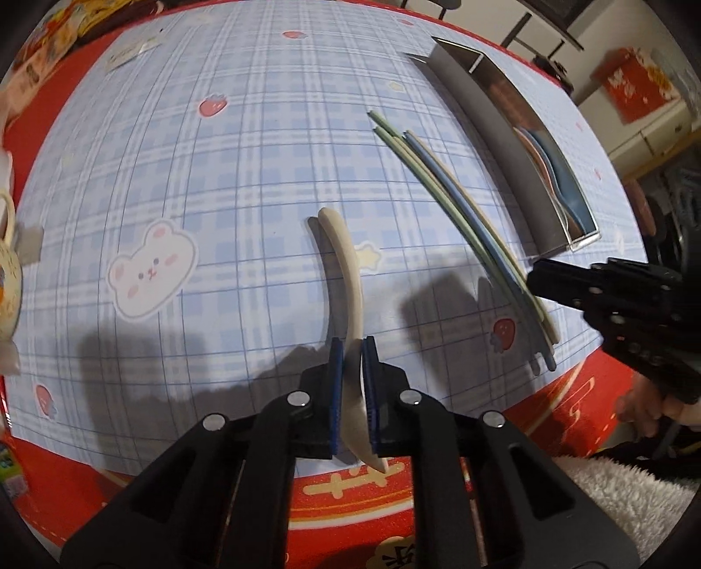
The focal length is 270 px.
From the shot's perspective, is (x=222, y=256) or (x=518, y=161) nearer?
(x=222, y=256)

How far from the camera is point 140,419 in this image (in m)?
0.11

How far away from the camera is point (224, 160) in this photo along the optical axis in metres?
0.16

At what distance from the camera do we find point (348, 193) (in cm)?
17.1

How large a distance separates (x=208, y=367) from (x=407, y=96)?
0.911 ft

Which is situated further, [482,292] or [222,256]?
[482,292]

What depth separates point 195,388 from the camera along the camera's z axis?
0.12 meters

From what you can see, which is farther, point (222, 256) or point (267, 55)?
point (267, 55)

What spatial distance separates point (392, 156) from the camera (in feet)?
0.62

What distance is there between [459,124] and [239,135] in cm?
20.5

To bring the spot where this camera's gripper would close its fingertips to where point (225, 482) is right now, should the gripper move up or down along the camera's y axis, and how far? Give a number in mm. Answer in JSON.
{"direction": "down", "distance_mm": 19}

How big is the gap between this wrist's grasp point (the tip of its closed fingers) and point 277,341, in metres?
0.04

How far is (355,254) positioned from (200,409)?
0.410 feet

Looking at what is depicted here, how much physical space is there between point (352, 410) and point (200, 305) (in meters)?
0.10

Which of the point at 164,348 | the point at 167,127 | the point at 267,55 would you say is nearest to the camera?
the point at 164,348

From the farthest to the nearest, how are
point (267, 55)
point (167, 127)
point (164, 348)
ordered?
point (267, 55), point (167, 127), point (164, 348)

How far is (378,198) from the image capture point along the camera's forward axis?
6.90 inches

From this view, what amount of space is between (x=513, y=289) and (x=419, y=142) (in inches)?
5.38

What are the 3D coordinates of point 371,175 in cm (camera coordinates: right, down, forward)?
(1.5, -7.4, 17.9)

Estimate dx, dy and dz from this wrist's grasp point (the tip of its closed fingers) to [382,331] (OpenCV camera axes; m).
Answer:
(0.019, -0.005, 0.024)

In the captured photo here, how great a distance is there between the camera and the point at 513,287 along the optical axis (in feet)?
0.58

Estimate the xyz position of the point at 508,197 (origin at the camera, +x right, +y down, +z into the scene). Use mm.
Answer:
(147, -78, 212)

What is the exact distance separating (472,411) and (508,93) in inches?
13.91

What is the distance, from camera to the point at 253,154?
6.38 inches

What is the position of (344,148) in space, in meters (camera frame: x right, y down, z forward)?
(-0.005, -0.096, 0.179)

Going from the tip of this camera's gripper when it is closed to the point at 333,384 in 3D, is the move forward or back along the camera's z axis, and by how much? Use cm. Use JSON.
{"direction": "back", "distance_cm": 4.3}

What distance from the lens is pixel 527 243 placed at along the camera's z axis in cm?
20.4
